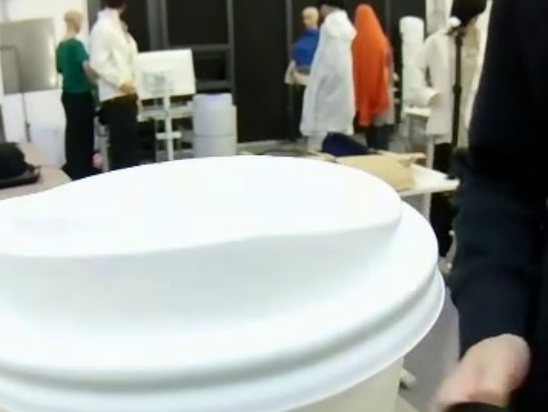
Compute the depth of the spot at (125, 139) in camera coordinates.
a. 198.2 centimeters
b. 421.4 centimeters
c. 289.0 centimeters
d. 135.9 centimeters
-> b
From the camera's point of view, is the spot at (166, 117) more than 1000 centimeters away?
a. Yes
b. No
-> b
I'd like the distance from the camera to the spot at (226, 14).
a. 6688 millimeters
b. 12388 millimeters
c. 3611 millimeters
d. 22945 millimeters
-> a
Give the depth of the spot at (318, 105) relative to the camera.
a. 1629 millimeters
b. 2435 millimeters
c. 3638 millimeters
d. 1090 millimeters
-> c
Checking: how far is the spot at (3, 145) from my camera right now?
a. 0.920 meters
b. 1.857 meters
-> b
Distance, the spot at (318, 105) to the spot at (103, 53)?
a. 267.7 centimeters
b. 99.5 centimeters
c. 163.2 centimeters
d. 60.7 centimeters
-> c
